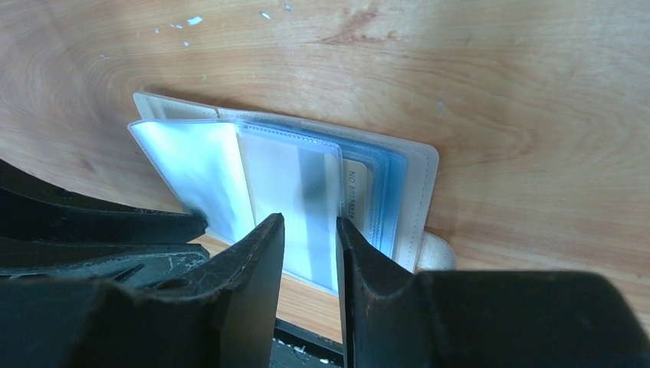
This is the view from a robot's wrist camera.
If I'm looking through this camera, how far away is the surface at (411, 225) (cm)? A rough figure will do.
Approximately 14 cm.
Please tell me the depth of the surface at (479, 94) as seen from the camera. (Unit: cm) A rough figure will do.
Its depth is about 10 cm.
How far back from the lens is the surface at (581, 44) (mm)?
The depth is 87 mm.
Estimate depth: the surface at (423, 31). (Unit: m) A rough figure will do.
0.10 m.
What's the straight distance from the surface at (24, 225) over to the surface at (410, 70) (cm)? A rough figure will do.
I'd say 21 cm.
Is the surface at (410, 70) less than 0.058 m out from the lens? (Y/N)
N
